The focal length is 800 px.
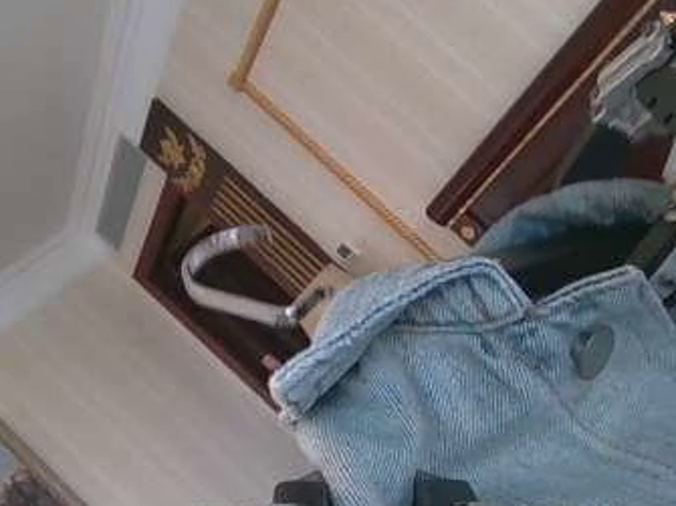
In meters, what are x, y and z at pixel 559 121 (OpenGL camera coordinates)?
(0.583, 0.342, -2.132)

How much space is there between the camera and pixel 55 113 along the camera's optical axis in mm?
3105

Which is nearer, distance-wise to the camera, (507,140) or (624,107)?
(624,107)

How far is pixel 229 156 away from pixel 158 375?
1.28 metres

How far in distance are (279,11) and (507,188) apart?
0.90 metres

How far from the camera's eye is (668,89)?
32.8 centimetres

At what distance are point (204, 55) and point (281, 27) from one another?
394 mm

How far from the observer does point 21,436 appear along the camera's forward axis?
3.37 m

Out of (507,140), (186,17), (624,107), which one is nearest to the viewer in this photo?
(624,107)

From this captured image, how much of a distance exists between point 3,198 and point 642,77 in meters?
3.26

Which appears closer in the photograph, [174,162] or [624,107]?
[624,107]

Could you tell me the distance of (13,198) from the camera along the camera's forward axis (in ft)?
10.84

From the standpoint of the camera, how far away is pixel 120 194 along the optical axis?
143.99 inches

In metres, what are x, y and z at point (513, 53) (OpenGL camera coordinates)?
(0.463, 0.524, -2.151)

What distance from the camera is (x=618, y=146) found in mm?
365

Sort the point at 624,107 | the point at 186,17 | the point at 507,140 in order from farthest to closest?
the point at 186,17 > the point at 507,140 > the point at 624,107

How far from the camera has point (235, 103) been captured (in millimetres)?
2880

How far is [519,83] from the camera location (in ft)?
7.18

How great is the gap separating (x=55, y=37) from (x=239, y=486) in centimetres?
209.0

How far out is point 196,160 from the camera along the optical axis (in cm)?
315.8

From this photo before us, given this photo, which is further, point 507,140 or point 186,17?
point 186,17

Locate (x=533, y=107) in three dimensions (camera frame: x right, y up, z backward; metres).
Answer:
(0.519, 0.383, -2.154)

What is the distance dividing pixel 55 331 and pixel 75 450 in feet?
1.93
